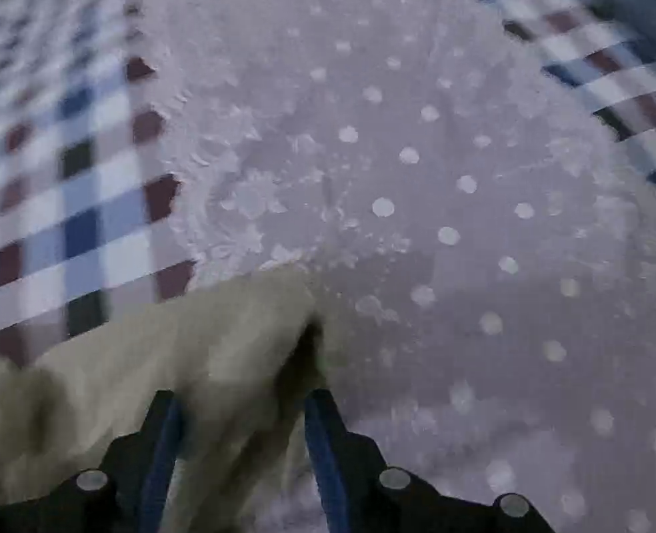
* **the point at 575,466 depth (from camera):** 13.2 cm
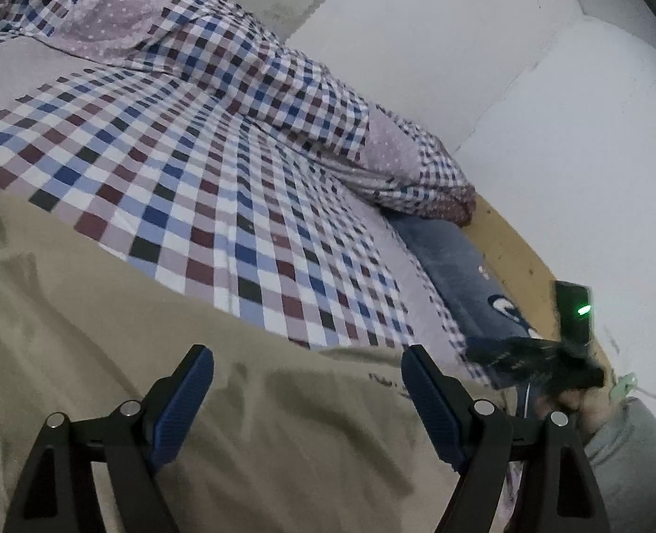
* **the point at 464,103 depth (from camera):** 123.3 cm
